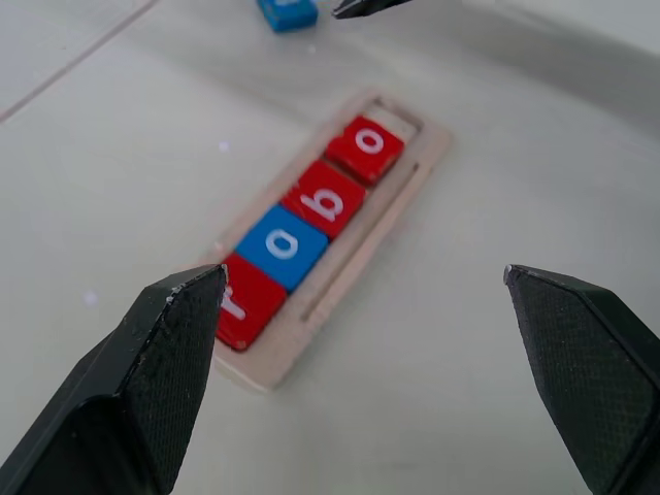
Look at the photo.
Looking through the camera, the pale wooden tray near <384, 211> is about 20.0cm away.
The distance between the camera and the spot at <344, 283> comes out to 18.3cm.
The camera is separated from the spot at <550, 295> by 8.3cm.
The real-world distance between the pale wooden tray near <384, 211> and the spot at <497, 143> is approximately 8.7cm.
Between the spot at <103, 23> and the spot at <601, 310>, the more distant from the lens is the spot at <103, 23>.
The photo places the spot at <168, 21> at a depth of 23.3cm.
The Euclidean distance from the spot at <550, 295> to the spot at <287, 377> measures 11.0cm.
